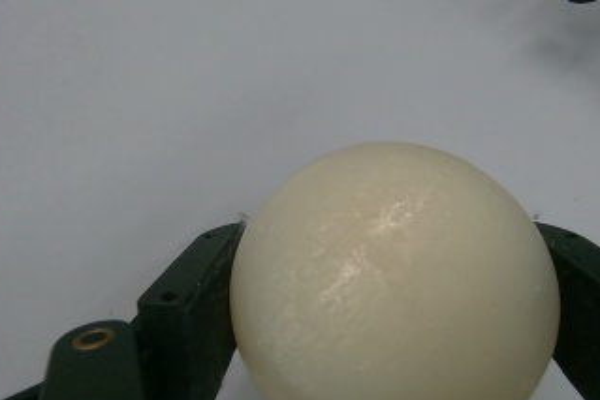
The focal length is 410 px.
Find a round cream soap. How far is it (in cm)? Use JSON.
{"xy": [394, 295], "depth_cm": 6.8}
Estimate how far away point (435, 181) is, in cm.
7.7
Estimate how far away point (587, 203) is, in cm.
16.2
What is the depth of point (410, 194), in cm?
7.4
